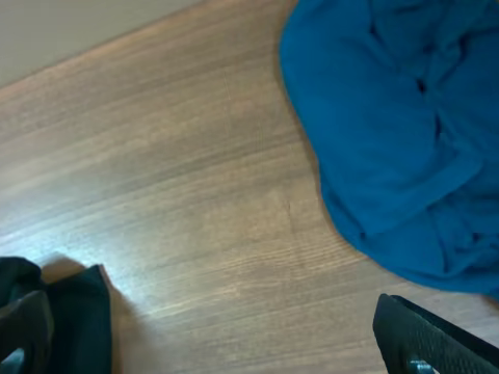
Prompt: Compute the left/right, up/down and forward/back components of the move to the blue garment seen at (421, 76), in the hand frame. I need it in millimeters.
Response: right 210 mm / up 30 mm / forward 299 mm

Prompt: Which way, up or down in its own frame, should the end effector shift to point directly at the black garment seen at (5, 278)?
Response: down

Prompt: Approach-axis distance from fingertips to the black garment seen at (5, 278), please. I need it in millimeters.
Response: 202 mm

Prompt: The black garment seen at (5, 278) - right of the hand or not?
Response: no

